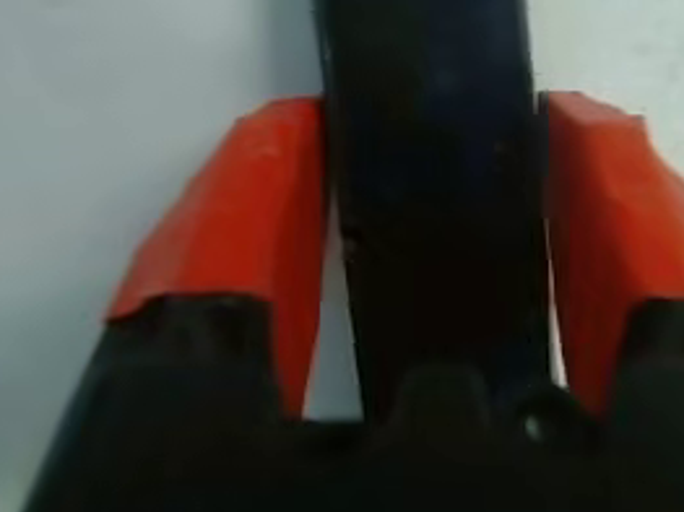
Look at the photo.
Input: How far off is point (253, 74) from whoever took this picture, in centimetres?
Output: Roughly 11.2 centimetres from the viewpoint.
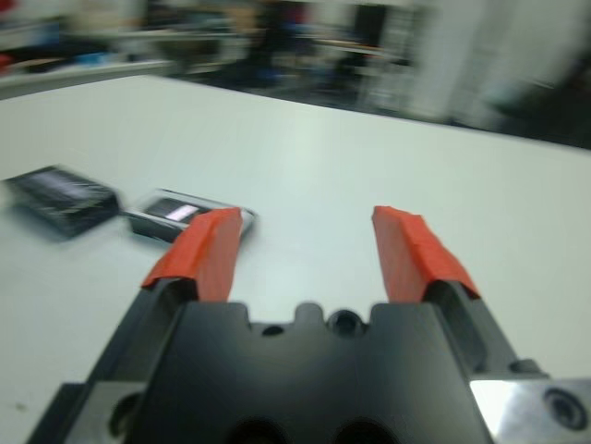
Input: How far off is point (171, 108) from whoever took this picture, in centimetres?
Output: Roughly 54.8 centimetres from the viewpoint.
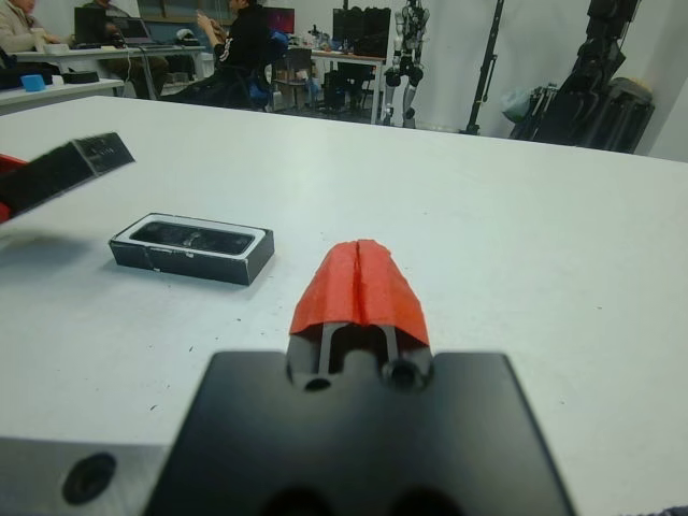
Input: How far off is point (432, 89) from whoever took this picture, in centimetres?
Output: Roughly 305.8 centimetres from the viewpoint.
